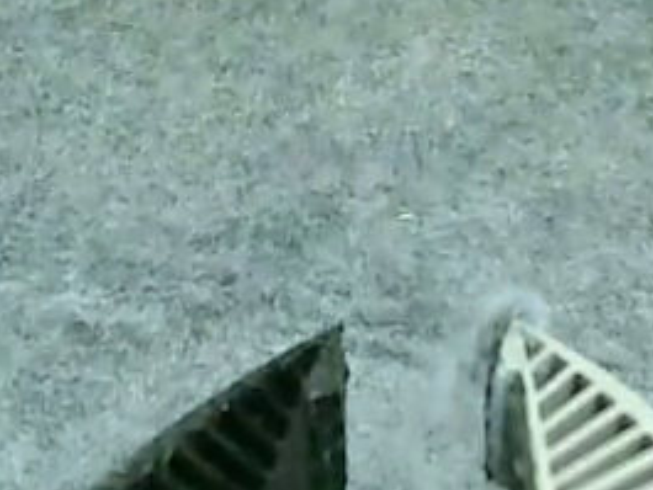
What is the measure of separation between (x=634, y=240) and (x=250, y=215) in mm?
73

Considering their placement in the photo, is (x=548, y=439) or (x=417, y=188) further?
(x=417, y=188)

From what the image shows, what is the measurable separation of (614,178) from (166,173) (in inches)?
3.43

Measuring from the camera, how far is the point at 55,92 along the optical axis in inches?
8.87

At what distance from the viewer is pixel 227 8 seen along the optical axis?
0.229m

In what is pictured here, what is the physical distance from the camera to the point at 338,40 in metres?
0.225

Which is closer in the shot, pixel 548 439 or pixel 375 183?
pixel 548 439

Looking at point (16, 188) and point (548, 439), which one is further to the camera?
point (16, 188)

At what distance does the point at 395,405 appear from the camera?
0.201 metres

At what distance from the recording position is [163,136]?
0.724ft

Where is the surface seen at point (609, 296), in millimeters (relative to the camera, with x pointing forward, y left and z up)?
(205, -53, -10)

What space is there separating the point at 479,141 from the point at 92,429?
9.0cm

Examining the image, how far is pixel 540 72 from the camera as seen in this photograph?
220 mm

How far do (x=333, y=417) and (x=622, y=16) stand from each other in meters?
0.130

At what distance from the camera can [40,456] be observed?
0.664 feet

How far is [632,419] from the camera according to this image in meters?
0.113

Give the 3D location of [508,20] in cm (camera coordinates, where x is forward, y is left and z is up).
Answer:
(22.4, -3.7, 4.6)

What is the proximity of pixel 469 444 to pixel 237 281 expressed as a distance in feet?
0.171

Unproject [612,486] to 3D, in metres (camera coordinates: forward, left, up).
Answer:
(0.103, -0.027, -0.023)

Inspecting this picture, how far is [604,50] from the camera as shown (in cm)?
22.1

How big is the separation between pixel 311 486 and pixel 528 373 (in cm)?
2.7
